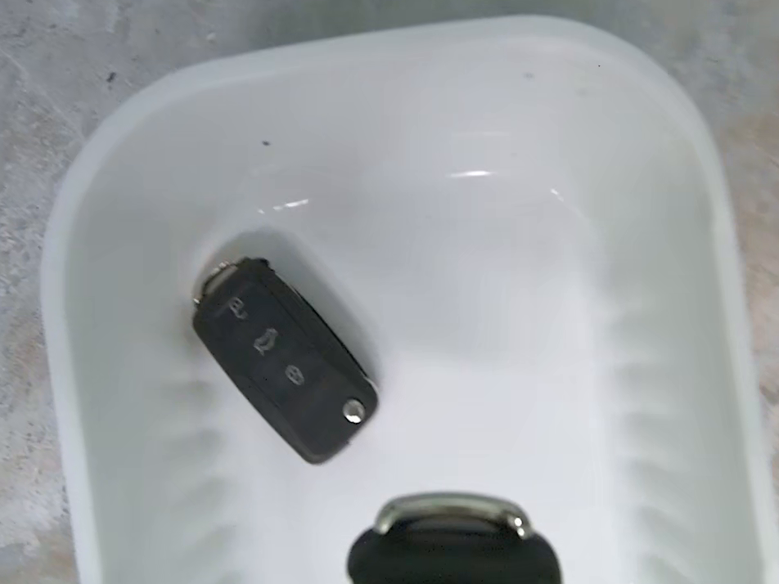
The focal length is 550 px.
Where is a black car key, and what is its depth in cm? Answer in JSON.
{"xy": [264, 334], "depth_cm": 18.2}
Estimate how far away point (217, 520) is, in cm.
19.6
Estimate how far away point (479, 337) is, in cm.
19.6
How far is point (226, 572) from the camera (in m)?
0.197
